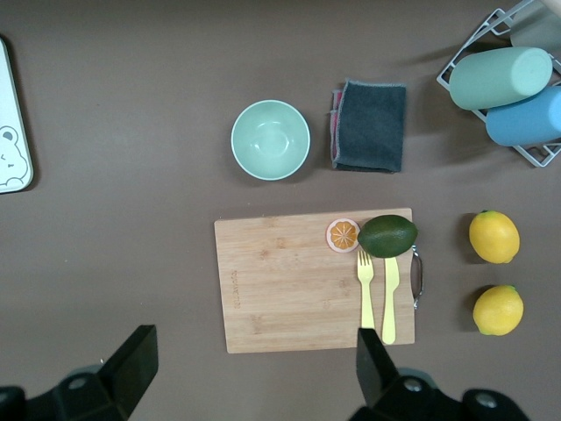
Question: what depth is the surface at (x=469, y=329) at
(Unit: inches)
Answer: About 23.3 inches.

Question: In the actual world, the surface at (x=170, y=237) is how far from the cutting board @ (x=316, y=281) (inches)?
Answer: About 10.4 inches.

Question: Between the surface at (x=469, y=329) and the surface at (x=39, y=15), how far is it (inches)?
Answer: About 35.7 inches.

Question: the depth at the surface at (x=170, y=237) (inches)?
Answer: About 23.3 inches.

Question: What's the range from the camera to the cutting board @ (x=316, y=281) (inches)?
Answer: About 22.7 inches.

